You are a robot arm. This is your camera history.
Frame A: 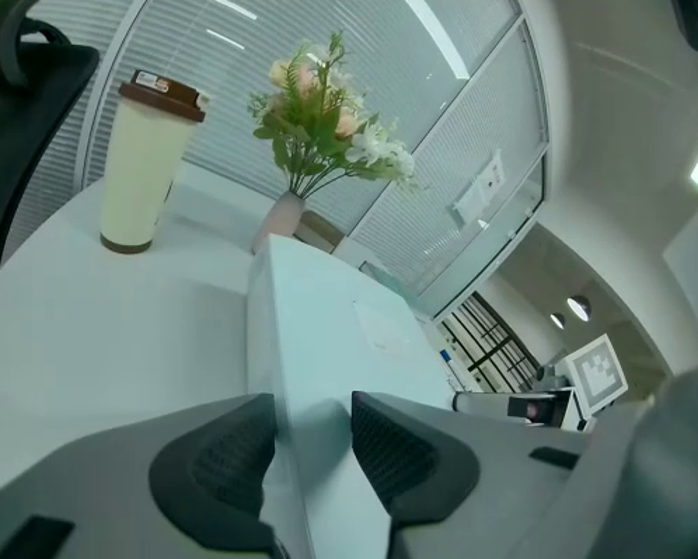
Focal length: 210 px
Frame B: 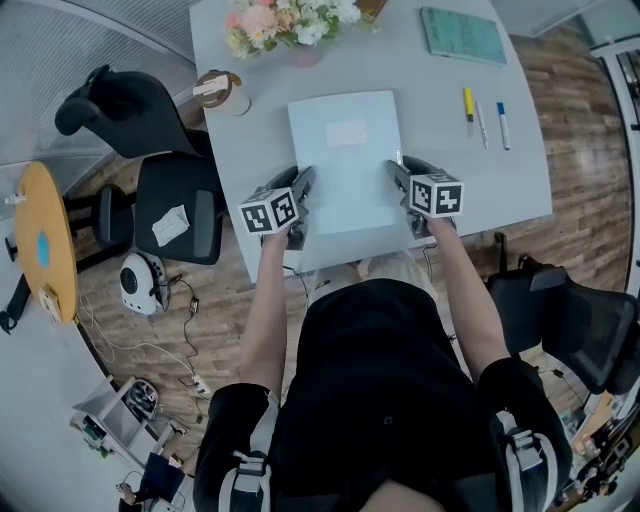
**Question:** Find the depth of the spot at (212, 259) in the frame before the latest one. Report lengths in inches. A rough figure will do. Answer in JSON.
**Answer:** {"answer_in": 11}

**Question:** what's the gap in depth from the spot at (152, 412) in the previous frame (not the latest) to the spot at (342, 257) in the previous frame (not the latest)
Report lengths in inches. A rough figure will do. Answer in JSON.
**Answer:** {"answer_in": 24}

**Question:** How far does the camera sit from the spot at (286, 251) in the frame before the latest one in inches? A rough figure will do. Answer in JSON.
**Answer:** {"answer_in": 6}

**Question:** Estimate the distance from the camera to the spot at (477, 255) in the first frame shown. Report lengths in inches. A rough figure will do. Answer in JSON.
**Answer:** {"answer_in": 80}

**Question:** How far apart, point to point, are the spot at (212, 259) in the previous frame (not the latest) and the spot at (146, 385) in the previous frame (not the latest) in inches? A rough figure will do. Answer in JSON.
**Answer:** {"answer_in": 8}

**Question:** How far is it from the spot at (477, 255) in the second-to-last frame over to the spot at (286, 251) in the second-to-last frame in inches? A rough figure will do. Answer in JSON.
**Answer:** {"answer_in": 92}

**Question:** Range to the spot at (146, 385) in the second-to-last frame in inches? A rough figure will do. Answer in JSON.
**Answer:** {"answer_in": 4}

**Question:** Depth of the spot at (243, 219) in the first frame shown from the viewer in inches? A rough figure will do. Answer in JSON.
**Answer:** {"answer_in": 17}

